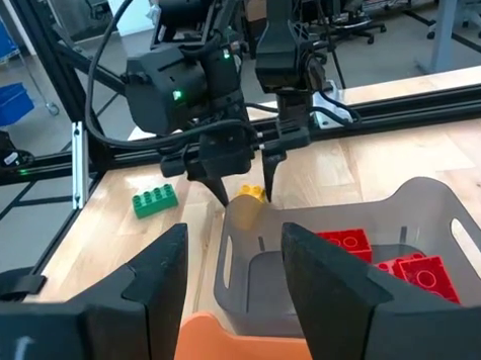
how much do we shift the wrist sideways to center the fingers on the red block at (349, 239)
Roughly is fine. 13 centimeters right
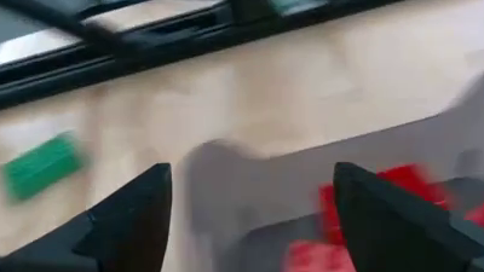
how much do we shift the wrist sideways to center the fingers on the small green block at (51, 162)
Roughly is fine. 14 centimeters left
